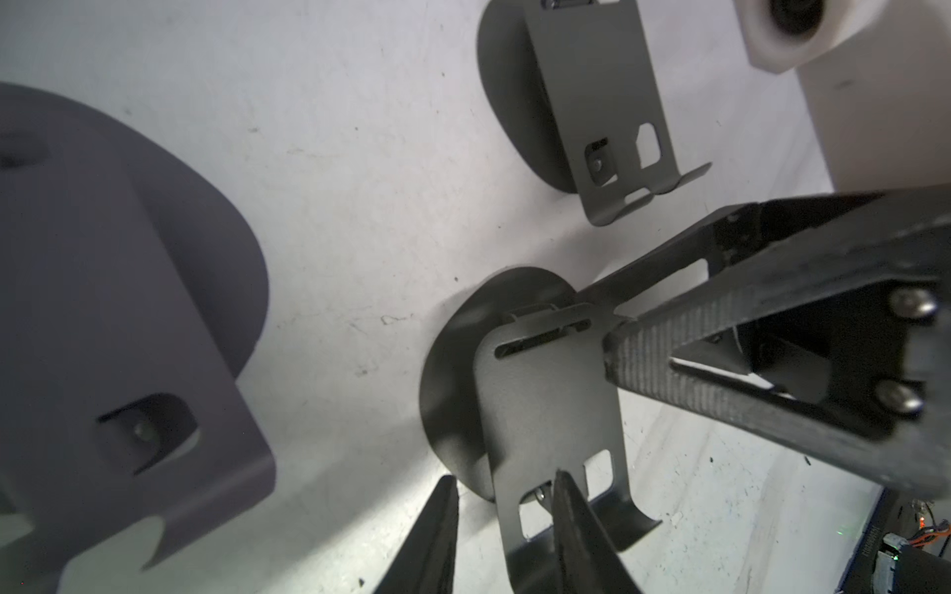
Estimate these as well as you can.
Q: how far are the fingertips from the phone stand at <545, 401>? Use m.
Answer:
Approximately 0.031 m.
